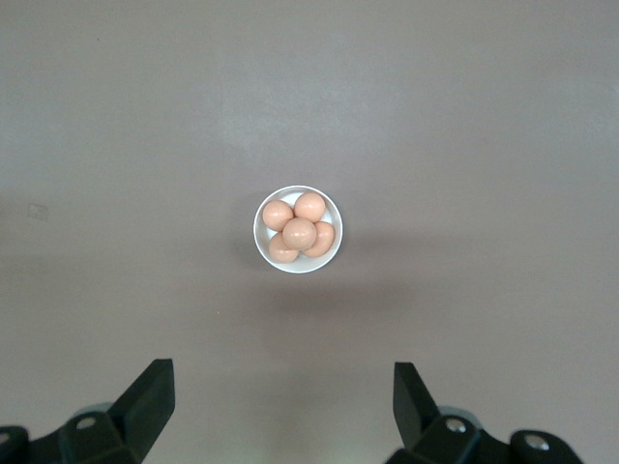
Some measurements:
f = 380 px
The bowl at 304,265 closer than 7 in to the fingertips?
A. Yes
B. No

B

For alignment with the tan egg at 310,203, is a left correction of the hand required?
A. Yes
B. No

B

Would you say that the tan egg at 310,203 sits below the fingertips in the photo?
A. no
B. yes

A

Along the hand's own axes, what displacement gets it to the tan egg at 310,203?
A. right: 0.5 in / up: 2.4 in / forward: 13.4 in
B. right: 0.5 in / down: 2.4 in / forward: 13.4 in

A

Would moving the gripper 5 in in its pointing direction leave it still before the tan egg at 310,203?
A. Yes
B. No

A

